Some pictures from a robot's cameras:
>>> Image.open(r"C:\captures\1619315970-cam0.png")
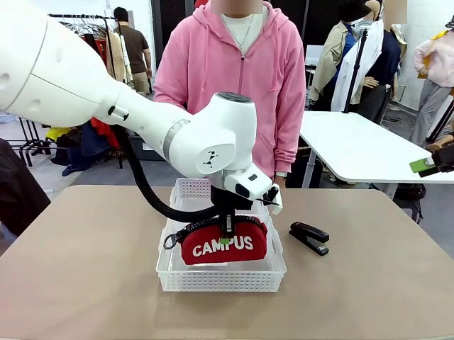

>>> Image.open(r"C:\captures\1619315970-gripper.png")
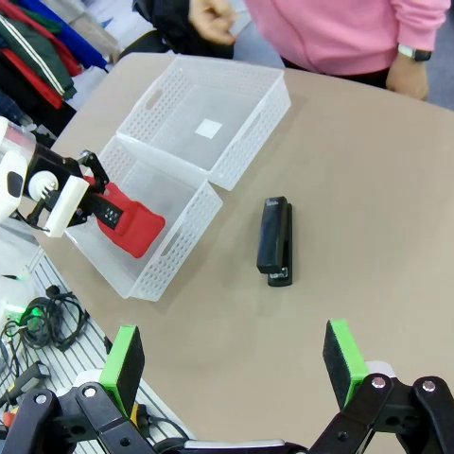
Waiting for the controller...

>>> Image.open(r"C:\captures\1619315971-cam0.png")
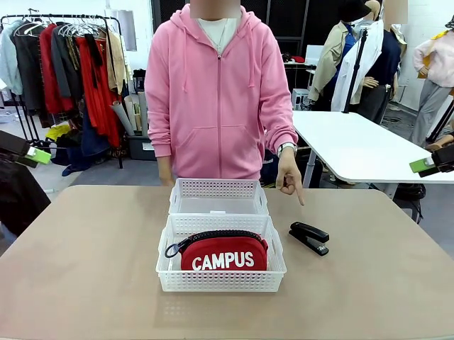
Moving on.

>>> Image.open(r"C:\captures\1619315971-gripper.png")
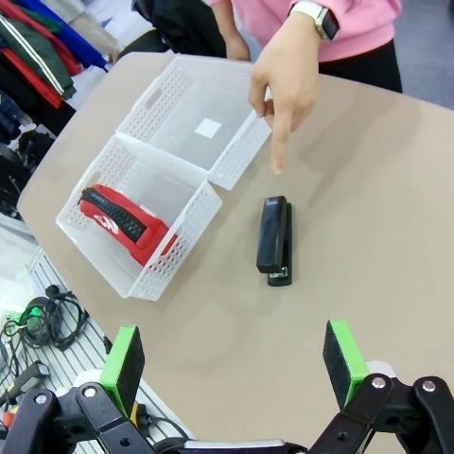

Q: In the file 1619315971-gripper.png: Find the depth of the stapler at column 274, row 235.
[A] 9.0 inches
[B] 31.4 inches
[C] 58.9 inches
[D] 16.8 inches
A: D
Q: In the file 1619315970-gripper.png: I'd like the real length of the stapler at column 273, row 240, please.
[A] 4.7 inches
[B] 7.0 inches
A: A
